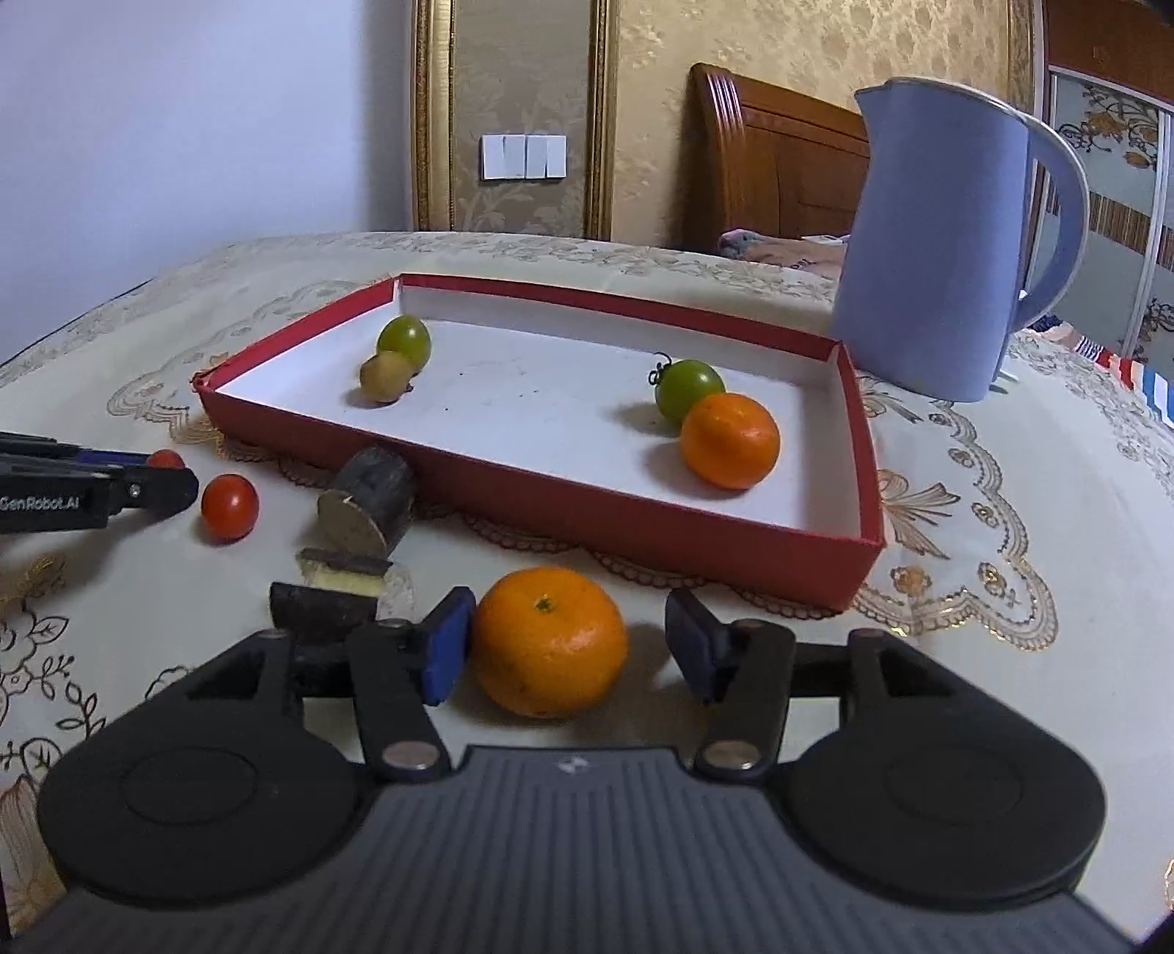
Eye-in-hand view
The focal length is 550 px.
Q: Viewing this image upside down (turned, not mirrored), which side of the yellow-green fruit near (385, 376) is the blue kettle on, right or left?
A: Left
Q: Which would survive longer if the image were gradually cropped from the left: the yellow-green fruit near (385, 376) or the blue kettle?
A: The blue kettle
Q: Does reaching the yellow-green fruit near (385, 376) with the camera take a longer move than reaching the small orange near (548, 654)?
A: Yes
